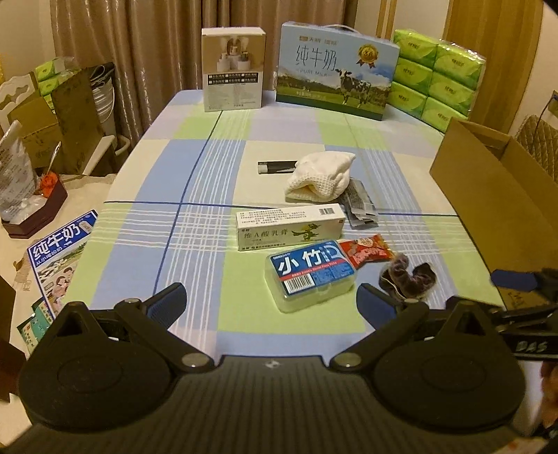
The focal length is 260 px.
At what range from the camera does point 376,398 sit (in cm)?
4.5

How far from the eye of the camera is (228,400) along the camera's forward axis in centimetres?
4.6

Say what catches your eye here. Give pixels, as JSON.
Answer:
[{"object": "clear plastic case", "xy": [311, 276]}]

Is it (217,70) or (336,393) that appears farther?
(217,70)

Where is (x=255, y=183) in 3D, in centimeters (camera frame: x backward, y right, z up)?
(-38.9, -2.5, 5.8)

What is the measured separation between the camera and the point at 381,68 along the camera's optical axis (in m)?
0.49

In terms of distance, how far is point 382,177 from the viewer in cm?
42.5

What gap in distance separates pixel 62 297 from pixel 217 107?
1.729ft

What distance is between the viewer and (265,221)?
0.943ft

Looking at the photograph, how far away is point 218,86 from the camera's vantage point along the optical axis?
1.668 ft

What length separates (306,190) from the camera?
1.154 feet

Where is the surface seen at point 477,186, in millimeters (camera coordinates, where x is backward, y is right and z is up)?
(-316, 326, 56)

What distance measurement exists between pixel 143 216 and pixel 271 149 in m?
0.25

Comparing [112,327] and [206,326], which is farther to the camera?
[206,326]

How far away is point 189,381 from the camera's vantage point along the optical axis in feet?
0.17

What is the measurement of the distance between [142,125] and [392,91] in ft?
4.83

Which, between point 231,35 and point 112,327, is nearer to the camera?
point 112,327

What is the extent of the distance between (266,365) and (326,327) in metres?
0.21
